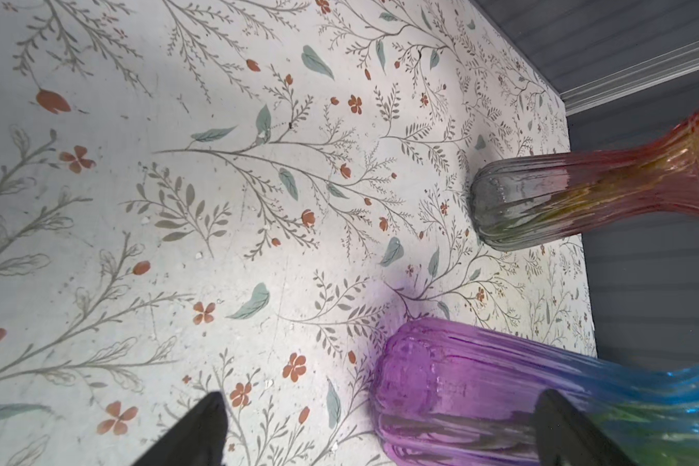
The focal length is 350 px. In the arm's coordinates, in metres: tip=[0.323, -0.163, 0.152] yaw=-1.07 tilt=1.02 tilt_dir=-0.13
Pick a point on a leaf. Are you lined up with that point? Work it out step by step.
Leaf: at (261, 295)
Going straight down, the gripper lands at: (200, 369)
Offset right in the image ≈ 0.030 m
Offset up in the image ≈ 0.038 m
Image right, in the arm's axes = (cos(yaw), sin(yaw)) = (cos(-1.07), sin(-1.07)) = (0.480, -0.877)
Image up, in the arm's axes = (-sin(yaw), cos(yaw)) = (0.877, 0.480)
Move = offset right × image right + offset up × image up = 0.030 × (0.480, -0.877) + 0.038 × (0.877, 0.480) = (0.048, -0.008) m
New position = tip + move = (0.323, -0.163) + (0.048, -0.008) = (0.371, -0.171) m
Length of the move = √(0.048² + (-0.008)²) = 0.049 m
Lined up (within 0.02 m)? 0.049 ≥ 0.02, so no
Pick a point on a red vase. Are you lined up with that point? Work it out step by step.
Red vase: at (540, 199)
Going straight down, the gripper lands at: (200, 369)
Offset right in the image ≈ 0.285 m
Offset up in the image ≈ 0.136 m
Image right, in the arm's axes = (cos(yaw), sin(yaw)) = (cos(-1.07), sin(-1.07)) = (0.480, -0.877)
Image up, in the arm's axes = (-sin(yaw), cos(yaw)) = (0.877, 0.480)
Move = offset right × image right + offset up × image up = 0.285 × (0.480, -0.877) + 0.136 × (0.877, 0.480) = (0.256, -0.185) m
New position = tip + move = (0.323, -0.163) + (0.256, -0.185) = (0.579, -0.348) m
Length of the move = √(0.256² + (-0.185)²) = 0.316 m
Lined up (within 0.02 m)? 0.316 ≥ 0.02, so no
